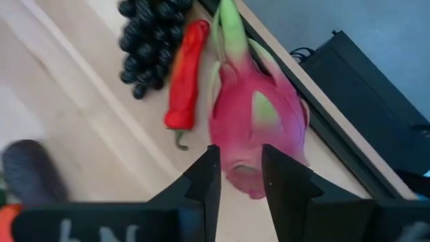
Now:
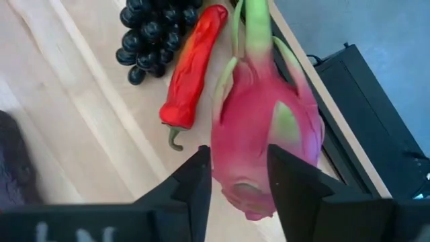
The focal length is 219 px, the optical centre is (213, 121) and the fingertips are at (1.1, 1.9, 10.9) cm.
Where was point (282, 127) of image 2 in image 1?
[262, 113]
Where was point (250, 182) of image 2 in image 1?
[246, 163]
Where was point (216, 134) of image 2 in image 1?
[212, 128]
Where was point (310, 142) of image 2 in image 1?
[290, 123]
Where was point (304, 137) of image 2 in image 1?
[284, 119]
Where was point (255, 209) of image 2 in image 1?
[256, 187]
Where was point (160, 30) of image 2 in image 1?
[153, 49]
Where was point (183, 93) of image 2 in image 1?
[181, 100]
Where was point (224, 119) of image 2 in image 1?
[216, 115]
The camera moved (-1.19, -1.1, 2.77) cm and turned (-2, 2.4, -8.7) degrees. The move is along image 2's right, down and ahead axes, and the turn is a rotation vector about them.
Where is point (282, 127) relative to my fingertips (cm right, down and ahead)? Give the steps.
In image 1: (262, 113)
Lens distortion: small
With the camera's turn undone = (262, 113) rotated by (2, -2.4, 8.7) degrees = (254, 112)
Parallax in x = 254 - 282 = -28 px
Pixels from centre = 254 - 213 = 41 px
Depth = (focal length · move right - pixels from centre · move ahead) / parallax = (219 · (-1.19) - 41 · 2.77) / (-28) = (-260.61 - 113.57) / (-28) = -374.18 / (-28) = 13.4 cm
Right of the camera = (x - centre x) · depth / focal length = (282 - 213) · 13.4 / 219 = 4.2 cm
Down from the camera = (y - centre y) · depth / focal length = (127 - 121) · 13.4 / 219 = 0.4 cm
From the fingertips = (right, down, depth) - fingertips = (4.2, 0.4, 13.4) - (1.1, 1.9, 10.9) = (3.1, -1.5, 2.5) cm
Between the fingers? no
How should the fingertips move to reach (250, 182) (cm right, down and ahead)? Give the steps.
In image 1: (246, 163)
Lens distortion: small
With the camera's turn undone = (246, 163) rotated by (2, -2.4, 8.7) degrees = (230, 159)
Parallax in y = 159 - 182 = -23 px
Pixels from centre = 159 - 121 = 38 px
Depth = (focal length · move down - pixels from centre · move ahead) / parallax = (219 · (-1.1) - 38 · 2.77) / (-23) = (-240.9 - 105.26) / (-23) = -346.16 / (-23) = 15.1 cm
Right of the camera = (x - centre x) · depth / focal length = (250 - 213) · 15.1 / 219 = 2.6 cm
Down from the camera = (y - centre y) · depth / focal length = (182 - 121) · 15.1 / 219 = 4.2 cm
From the fingertips = (right, down, depth) - fingertips = (2.6, 4.2, 15.1) - (1.1, 1.9, 10.9) = (1.5, 2.3, 4.2) cm
Between the fingers? no
